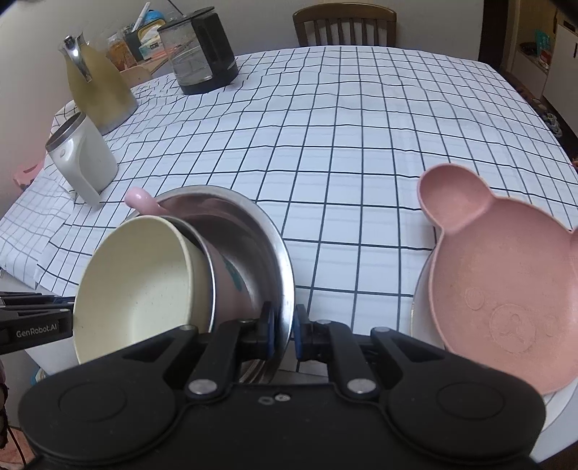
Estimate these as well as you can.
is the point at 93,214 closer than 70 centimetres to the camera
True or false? True
